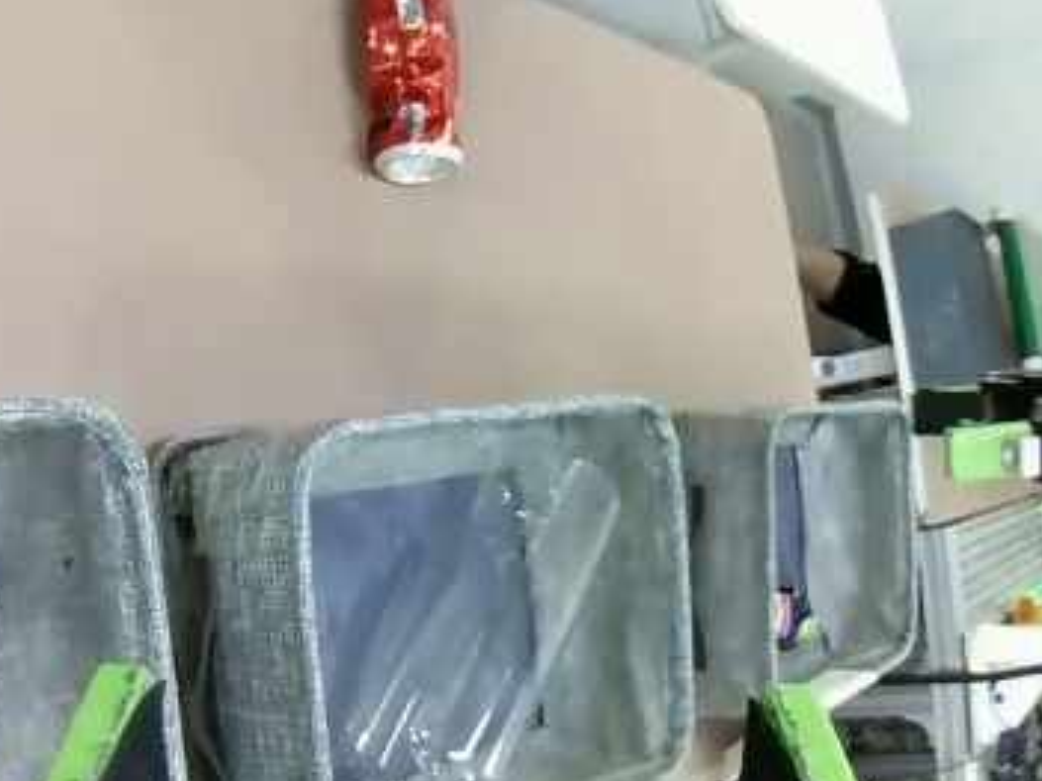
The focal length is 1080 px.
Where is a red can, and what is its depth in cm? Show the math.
Position in the image: (414, 60)
Opposite edges: (370, 73), (459, 67)
Size in the image = √((459 − 370)² + (73 − 67)²) = 89 px
True size ≈ 5.2 cm
Depth = focal length × true size ÷ size in the image = 1080 × 5.2 ÷ 89 = 63.1 cm
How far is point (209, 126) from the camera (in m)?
0.53
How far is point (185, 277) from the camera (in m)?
0.51
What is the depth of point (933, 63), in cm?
288.3
